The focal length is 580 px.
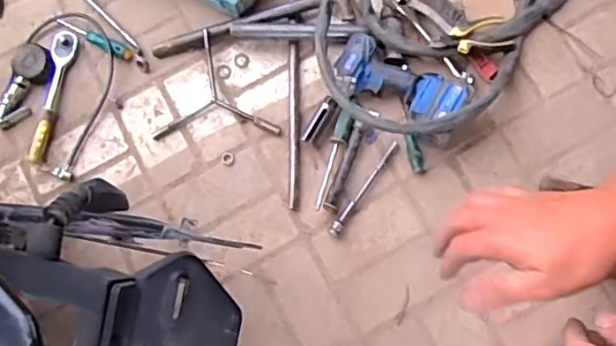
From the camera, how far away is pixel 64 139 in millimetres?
1082

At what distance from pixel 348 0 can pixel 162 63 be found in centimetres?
36.8

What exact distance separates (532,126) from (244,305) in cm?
60.5

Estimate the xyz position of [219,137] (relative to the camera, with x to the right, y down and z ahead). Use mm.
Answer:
(-163, -66, 1061)

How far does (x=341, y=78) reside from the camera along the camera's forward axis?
101.4cm

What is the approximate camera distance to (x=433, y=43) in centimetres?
103.0

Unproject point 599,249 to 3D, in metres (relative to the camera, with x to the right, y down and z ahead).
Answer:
(0.188, 0.049, 0.371)

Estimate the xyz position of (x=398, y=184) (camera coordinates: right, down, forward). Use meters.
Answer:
(0.162, 0.020, 1.036)

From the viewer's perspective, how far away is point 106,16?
112.5 cm

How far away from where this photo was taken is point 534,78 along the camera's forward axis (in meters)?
1.06

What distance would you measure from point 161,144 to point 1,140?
29.7 cm

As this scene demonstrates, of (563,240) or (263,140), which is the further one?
(263,140)

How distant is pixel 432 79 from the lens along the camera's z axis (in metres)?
0.99

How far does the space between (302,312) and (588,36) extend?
73.1cm

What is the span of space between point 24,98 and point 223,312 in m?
0.81

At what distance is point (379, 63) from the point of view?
1030mm

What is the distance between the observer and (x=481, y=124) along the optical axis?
1.05 metres

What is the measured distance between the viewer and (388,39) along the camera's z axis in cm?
102.4

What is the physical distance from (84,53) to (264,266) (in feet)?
1.76

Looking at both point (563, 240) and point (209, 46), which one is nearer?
point (563, 240)

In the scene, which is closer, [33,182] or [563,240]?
[563,240]
